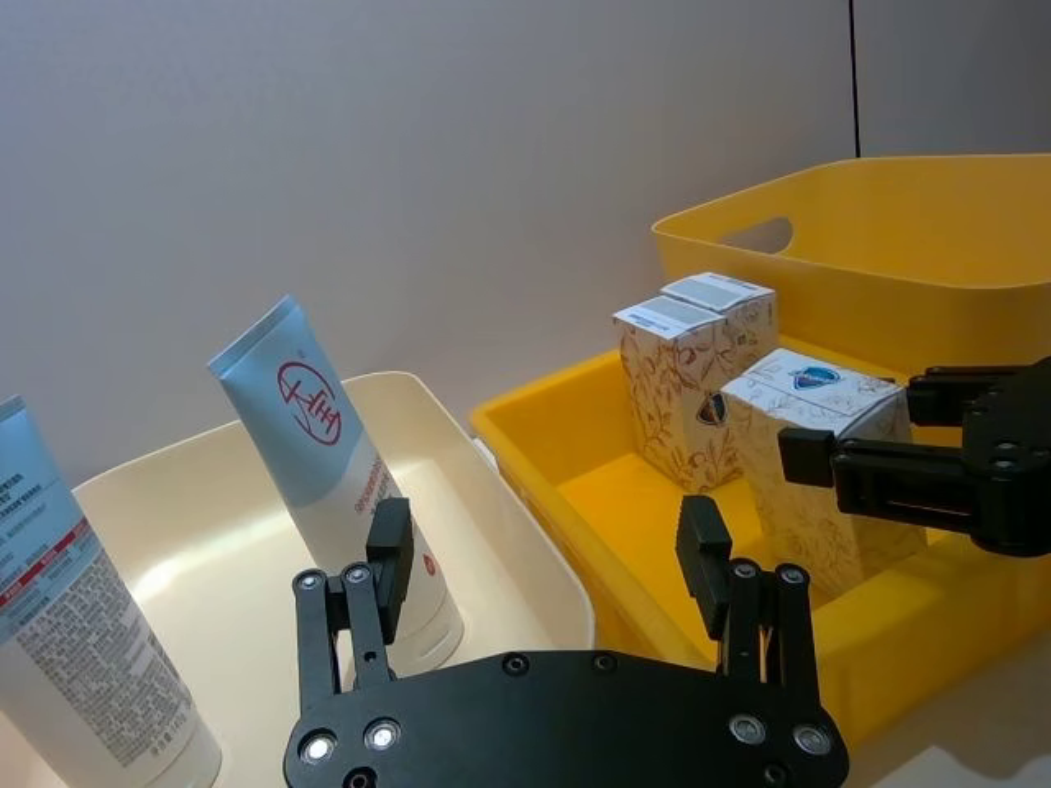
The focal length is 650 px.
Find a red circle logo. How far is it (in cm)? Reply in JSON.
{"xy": [307, 394], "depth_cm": 26.2}
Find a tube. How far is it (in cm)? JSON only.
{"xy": [275, 373], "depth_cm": 24.5}
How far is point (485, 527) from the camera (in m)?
0.358
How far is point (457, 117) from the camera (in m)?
0.439
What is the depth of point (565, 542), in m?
0.261
